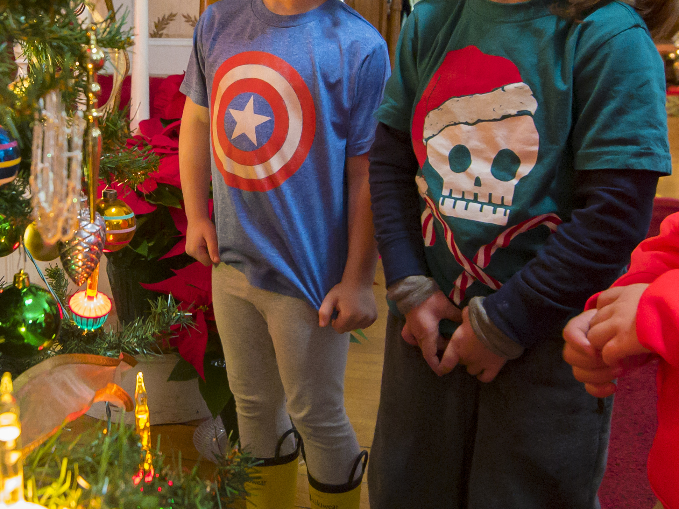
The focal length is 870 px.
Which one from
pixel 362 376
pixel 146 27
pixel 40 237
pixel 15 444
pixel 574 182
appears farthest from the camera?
pixel 362 376

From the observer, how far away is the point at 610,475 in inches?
71.7

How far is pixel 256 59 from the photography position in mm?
1164

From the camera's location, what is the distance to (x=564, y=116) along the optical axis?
3.18 ft

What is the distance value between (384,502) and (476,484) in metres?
0.12

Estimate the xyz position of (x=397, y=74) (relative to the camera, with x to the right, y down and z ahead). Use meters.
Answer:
(0.06, -0.22, 1.10)

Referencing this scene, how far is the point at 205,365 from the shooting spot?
59.3 inches

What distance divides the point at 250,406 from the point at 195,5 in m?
1.68

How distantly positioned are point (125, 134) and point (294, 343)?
453 millimetres

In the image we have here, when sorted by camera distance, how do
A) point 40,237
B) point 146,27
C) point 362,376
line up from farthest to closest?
point 362,376
point 146,27
point 40,237

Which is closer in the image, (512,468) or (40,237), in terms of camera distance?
(40,237)

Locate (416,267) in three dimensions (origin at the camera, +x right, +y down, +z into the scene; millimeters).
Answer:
(81, 14, 1079)

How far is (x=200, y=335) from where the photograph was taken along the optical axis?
1471 mm

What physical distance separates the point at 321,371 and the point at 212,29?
513 millimetres

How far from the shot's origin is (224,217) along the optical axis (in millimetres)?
1221

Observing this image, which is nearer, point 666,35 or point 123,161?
point 123,161

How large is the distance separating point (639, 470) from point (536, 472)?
0.88 m

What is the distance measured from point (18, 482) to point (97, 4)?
0.35 m

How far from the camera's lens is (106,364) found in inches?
27.1

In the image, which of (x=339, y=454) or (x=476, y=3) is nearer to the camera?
(x=476, y=3)

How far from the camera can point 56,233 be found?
58 cm

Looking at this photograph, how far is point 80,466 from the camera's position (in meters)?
0.61

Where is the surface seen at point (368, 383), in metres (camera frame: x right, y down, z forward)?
(0.05, 0.30, 2.15)
